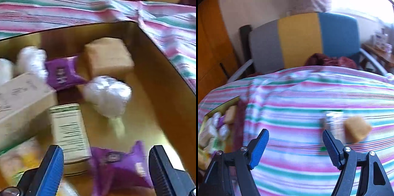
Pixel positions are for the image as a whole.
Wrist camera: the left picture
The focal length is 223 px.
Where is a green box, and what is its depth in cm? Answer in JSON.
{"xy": [69, 131], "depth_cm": 21.8}
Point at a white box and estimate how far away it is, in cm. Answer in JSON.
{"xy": [9, 106], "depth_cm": 21.3}
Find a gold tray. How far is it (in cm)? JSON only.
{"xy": [147, 120], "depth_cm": 28.1}
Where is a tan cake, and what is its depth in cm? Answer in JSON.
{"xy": [109, 55], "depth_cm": 30.7}
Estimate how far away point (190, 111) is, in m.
0.258
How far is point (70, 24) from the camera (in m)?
0.425
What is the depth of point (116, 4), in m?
0.481
